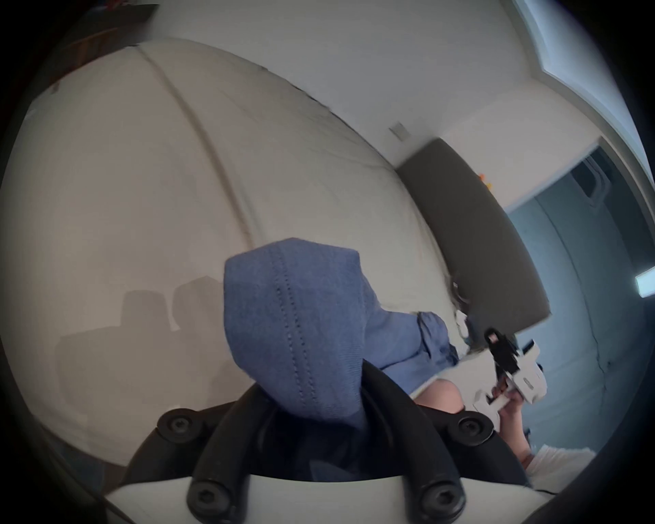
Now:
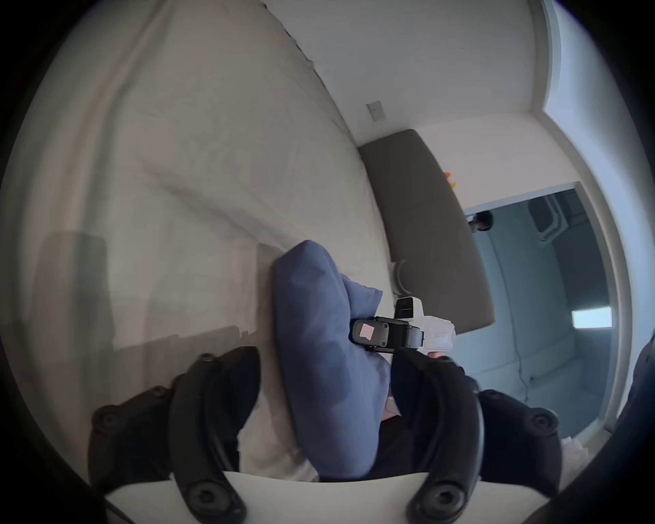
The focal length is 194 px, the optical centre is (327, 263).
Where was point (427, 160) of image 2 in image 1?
[460, 166]
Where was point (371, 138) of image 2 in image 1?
[405, 157]
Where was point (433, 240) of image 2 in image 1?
[481, 245]
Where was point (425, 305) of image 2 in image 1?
[484, 307]
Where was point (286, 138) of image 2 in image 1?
[341, 233]
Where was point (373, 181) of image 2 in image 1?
[417, 200]
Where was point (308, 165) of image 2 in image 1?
[359, 242]
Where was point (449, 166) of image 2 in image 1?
[481, 165]
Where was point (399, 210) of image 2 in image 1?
[446, 223]
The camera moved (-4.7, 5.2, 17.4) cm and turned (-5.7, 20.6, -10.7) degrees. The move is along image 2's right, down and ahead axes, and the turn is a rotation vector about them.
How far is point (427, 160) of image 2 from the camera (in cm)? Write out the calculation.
Match in image 1: (460, 166)
Lens distortion: too large to triangulate
Depth by eye ≈ 108.8 cm
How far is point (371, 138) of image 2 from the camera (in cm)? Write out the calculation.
Match in image 1: (405, 157)
Lens distortion: too large to triangulate
Depth by eye ≈ 135.6 cm
